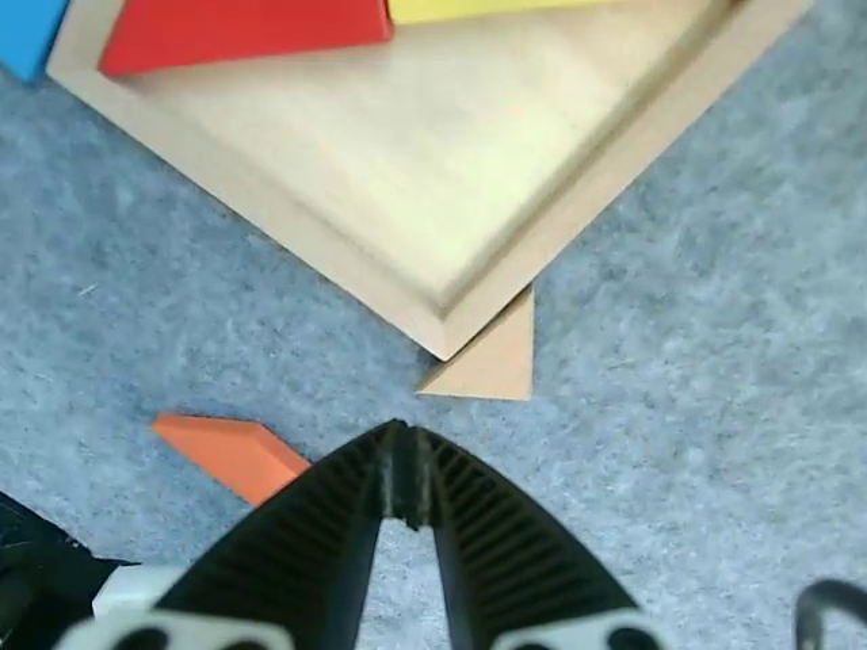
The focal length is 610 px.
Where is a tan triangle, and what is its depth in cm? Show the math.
Location: (491, 367)
Opposite edges: (475, 338), (529, 398)
Span in the image = √((529 − 475)² + (398 − 338)²) = 81 px
True span ≈ 2.4 cm
Depth = focal length × true span / span in the image = 610 × 2.4 / 81 = 18.1 cm
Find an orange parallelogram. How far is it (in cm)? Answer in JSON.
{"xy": [232, 454], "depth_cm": 20.4}
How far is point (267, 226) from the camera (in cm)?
15.7
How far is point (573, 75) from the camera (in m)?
0.138
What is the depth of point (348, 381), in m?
0.193
